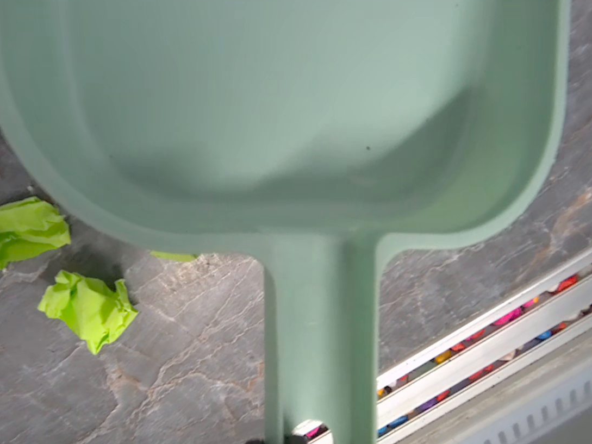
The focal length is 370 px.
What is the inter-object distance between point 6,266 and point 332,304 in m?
0.114

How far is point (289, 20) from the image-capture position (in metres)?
0.112

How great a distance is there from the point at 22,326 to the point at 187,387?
78 millimetres

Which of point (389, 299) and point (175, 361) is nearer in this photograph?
point (175, 361)

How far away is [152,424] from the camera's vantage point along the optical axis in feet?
0.576

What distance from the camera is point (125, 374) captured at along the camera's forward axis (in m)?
0.162

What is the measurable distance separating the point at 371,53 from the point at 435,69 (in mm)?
21

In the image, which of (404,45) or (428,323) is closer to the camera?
(404,45)

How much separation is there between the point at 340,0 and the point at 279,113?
35 millimetres

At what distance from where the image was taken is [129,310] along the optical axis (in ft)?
0.470

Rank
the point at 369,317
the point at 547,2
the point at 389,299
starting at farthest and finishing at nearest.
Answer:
1. the point at 389,299
2. the point at 547,2
3. the point at 369,317

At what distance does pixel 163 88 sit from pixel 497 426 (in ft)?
0.925

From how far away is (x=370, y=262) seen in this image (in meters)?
0.088

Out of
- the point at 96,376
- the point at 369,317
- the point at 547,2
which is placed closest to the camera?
the point at 369,317

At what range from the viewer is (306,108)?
11.5cm

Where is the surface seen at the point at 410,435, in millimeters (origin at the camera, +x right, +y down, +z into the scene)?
(74, 131, 237)

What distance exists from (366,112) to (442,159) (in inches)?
1.14

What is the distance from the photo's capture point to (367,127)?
120 mm

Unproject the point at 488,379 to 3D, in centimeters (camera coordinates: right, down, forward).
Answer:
(12.2, 9.5, 23.7)

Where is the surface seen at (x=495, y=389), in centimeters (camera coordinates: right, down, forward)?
(12.7, 10.2, 24.0)

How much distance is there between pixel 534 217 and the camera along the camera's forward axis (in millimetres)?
194

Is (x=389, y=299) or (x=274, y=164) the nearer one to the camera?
(x=274, y=164)

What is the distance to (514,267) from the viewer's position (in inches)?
7.97
